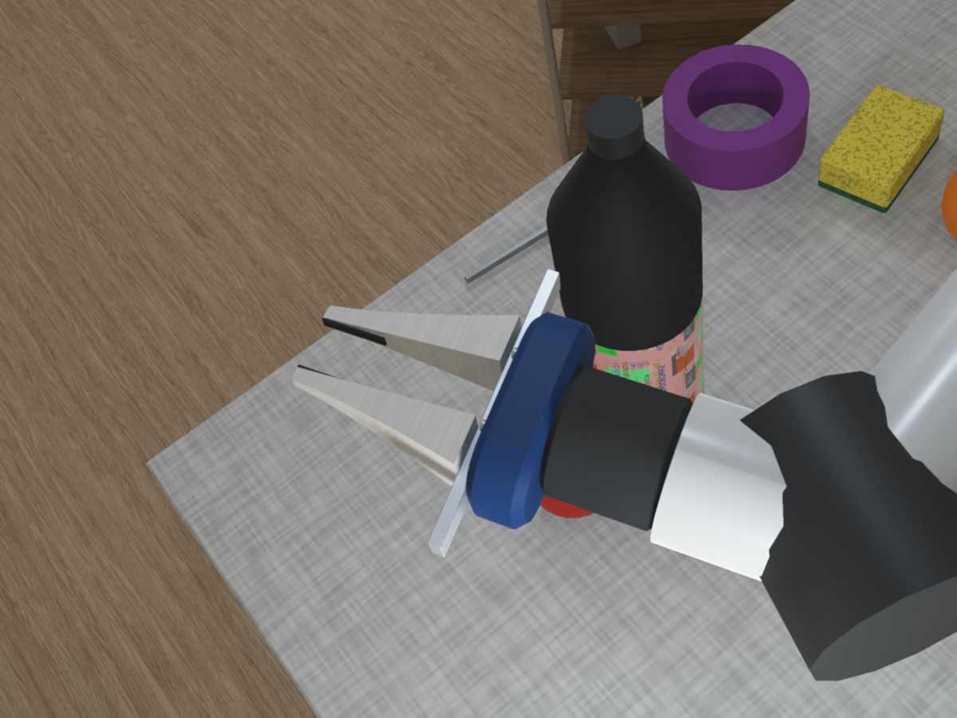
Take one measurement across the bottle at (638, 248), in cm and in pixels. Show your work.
Actual span ~ 8.5 cm
Opposite edges: (551, 250), (701, 248)
Span in the image = sqrt((701 - 551)**2 + (250 - 248)**2) = 150 px
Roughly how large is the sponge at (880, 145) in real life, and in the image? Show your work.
Actual span ~ 9.6 cm
Opposite edges: (845, 196), (914, 99)
Span in the image = sqrt((914 - 845)**2 + (196 - 99)**2) = 119 px
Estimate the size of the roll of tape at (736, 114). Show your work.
Actual span ~ 12.5 cm
Opposite edges: (736, 45), (736, 190)
Span in the image = 190 - 45 = 145 px
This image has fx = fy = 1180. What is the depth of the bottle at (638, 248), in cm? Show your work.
Distance from the camera = focal length * actual span / span in the image = 1180 * 8.5 / 150 = 66.9 cm
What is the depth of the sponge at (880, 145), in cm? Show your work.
Distance from the camera = focal length * actual span / span in the image = 1180 * 9.6 / 119 = 95.2 cm
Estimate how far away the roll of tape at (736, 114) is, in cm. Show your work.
Distance from the camera = focal length * actual span / span in the image = 1180 * 12.5 / 145 = 101.7 cm
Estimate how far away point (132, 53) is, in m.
2.57
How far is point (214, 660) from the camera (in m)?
1.79
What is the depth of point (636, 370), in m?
0.73
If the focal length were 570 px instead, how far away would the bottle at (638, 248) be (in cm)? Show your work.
Distance from the camera = focal length * actual span / span in the image = 570 * 8.5 / 150 = 32.3 cm
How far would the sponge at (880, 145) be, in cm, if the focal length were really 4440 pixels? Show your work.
Distance from the camera = focal length * actual span / span in the image = 4440 * 9.6 / 119 = 358.2 cm
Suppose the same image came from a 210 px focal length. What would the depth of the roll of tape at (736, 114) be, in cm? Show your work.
Distance from the camera = focal length * actual span / span in the image = 210 * 12.5 / 145 = 18.1 cm
